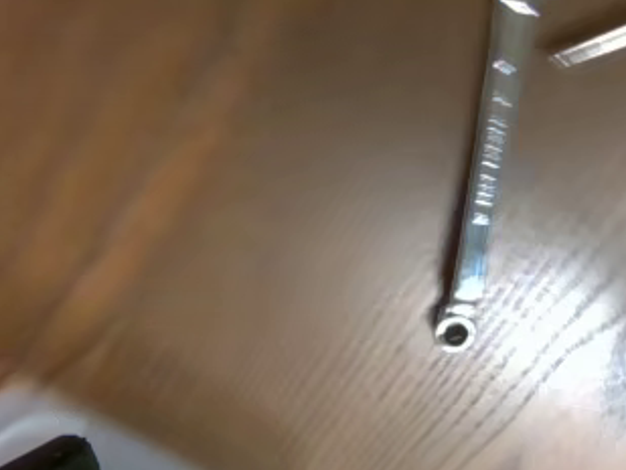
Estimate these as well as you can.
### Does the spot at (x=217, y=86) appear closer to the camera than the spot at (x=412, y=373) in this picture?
yes

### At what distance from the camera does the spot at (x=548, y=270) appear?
10.2 in or so.

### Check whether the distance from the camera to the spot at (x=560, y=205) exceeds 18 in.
no

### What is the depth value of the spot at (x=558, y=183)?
9.7 in from the camera.

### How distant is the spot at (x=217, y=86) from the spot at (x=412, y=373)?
That's roughly 5.6 in.

